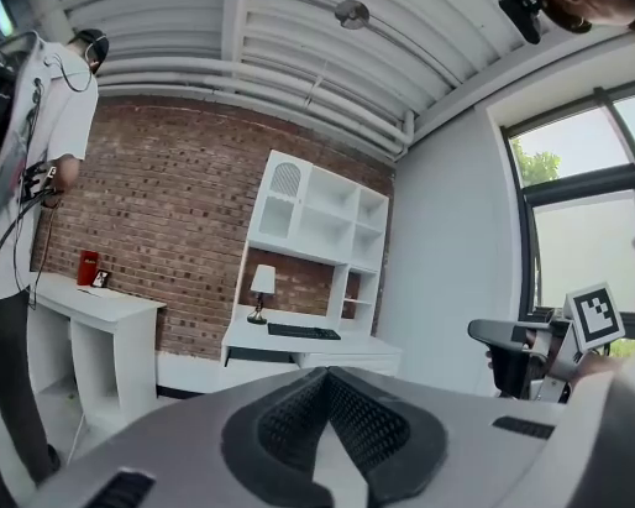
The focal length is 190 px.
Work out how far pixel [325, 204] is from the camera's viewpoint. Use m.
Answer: 1.54
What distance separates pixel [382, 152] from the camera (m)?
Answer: 1.74
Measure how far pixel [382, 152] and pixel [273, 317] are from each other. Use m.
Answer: 1.84
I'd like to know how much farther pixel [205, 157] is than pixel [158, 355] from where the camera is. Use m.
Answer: 0.30
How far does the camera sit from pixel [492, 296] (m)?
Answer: 0.83
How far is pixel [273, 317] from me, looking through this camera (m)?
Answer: 1.30
